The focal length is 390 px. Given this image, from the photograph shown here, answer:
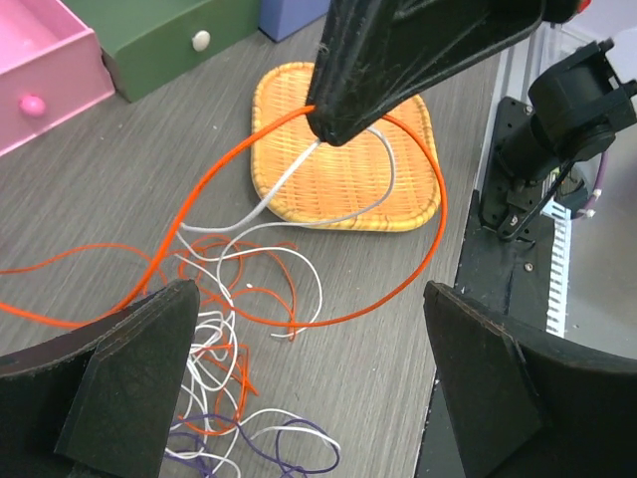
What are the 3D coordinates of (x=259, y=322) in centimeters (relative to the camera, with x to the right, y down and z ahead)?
(-5.3, 7.1, 34.2)

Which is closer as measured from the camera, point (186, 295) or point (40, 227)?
point (186, 295)

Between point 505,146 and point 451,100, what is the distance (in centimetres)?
9.7

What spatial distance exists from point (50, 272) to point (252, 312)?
170mm

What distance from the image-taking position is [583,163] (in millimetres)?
497

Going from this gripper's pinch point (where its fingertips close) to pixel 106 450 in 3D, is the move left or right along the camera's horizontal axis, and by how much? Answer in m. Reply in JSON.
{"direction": "left", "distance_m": 0.043}

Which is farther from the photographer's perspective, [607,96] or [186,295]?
[607,96]

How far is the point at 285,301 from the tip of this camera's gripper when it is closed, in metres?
0.210

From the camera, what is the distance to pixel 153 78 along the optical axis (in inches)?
15.43

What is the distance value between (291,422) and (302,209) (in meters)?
0.185

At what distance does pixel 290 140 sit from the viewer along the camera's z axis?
404mm

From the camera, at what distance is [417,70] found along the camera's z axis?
4.67 inches

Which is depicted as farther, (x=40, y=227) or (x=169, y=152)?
(x=169, y=152)

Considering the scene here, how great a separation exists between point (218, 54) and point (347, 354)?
35.4 cm

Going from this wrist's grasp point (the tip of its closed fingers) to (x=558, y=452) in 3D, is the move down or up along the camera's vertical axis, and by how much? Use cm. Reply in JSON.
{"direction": "down", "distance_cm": 2.0}

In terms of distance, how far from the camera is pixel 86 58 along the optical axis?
1.117ft

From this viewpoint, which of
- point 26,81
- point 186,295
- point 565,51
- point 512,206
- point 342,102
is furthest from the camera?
point 565,51

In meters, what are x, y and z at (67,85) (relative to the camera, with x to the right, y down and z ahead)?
(-0.226, -0.140, 0.346)

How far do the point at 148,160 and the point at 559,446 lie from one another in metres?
0.388

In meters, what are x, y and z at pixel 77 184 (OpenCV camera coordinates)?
(-0.220, -0.051, 0.352)

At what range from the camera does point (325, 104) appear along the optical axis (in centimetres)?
10.8

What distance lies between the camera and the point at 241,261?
359 mm

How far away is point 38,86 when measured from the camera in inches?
12.81

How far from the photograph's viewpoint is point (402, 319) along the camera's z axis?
0.372 m

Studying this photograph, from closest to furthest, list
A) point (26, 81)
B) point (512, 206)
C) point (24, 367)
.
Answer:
1. point (24, 367)
2. point (26, 81)
3. point (512, 206)

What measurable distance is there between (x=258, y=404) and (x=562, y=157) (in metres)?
0.367

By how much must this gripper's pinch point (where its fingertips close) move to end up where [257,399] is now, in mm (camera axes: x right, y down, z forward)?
(-48, 112, 170)
